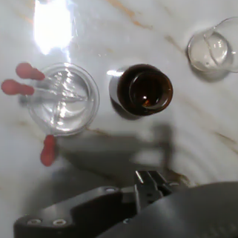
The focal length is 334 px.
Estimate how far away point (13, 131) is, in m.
0.416
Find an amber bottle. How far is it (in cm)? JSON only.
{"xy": [145, 89], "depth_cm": 32.7}
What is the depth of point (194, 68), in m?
0.430
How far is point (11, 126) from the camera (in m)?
0.415
